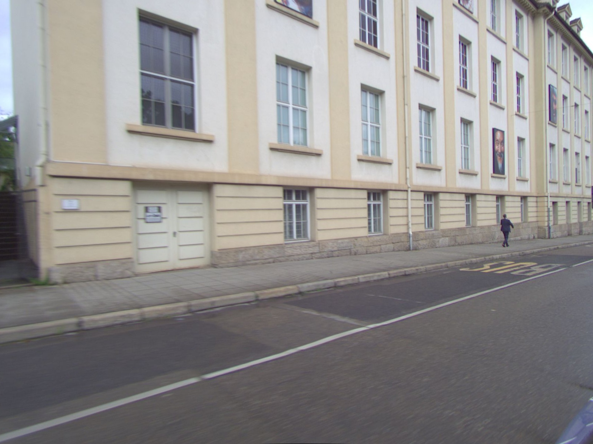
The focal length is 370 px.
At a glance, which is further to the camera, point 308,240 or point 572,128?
point 572,128

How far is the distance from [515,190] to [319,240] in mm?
19285

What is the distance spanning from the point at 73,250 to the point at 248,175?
5.14m

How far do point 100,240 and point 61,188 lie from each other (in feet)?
4.68

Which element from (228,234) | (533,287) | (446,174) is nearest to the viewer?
(533,287)

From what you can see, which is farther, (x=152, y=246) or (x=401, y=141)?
(x=401, y=141)

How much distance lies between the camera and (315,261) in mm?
12503

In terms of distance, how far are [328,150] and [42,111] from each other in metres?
9.03

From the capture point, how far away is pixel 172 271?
34.3 ft

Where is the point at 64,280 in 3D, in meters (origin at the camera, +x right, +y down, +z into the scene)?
(-5.28, 1.29, 8.56)

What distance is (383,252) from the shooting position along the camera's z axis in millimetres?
15923

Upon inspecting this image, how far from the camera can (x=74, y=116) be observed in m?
8.81

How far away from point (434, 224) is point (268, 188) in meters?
11.2

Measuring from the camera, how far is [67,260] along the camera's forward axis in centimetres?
868

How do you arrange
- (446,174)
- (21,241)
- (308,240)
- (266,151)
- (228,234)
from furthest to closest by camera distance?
(446,174) → (308,240) → (266,151) → (228,234) → (21,241)

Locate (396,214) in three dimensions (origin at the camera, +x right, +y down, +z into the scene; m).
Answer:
(4.63, -0.31, 16.88)

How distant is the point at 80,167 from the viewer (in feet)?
28.9

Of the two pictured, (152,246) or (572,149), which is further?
(572,149)

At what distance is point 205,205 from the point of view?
11.3 m

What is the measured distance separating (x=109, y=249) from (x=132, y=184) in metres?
1.80

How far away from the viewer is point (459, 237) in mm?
20656

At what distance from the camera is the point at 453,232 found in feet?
65.9

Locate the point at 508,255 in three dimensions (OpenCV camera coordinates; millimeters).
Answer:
(9389, 1454, 16072)
